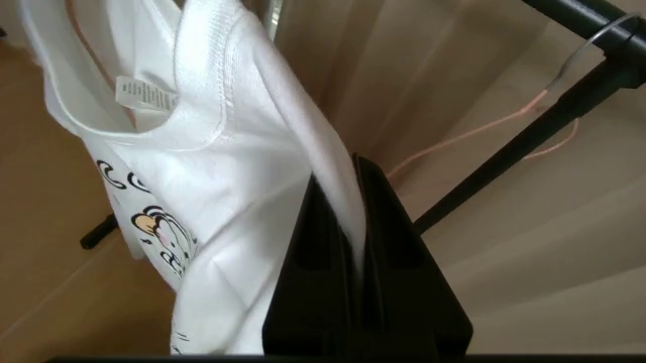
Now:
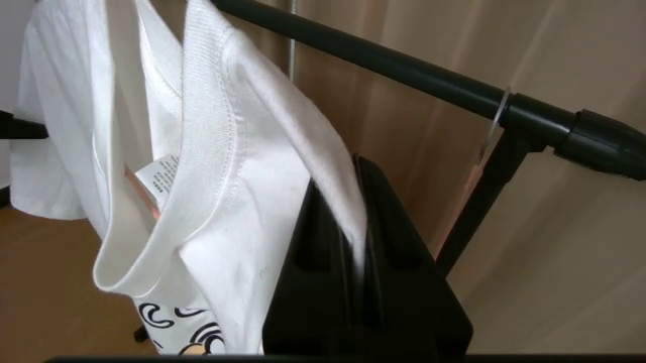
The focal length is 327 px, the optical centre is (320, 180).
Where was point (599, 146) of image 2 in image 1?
out of view
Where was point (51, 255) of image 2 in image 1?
out of view
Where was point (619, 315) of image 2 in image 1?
[563, 225]
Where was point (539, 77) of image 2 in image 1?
out of view
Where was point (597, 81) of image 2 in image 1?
out of view
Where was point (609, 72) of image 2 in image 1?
out of view
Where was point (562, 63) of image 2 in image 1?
out of view
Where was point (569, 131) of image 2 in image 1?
out of view
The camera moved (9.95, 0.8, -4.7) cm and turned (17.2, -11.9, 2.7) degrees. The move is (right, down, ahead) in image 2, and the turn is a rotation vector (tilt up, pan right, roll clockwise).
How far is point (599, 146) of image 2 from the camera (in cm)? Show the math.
In image 1: out of view, so can't triangulate
Depth by eye ≈ 21.5 cm
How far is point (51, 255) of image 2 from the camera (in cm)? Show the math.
In image 1: out of view, so can't triangulate
Depth by eye ≈ 129.0 cm
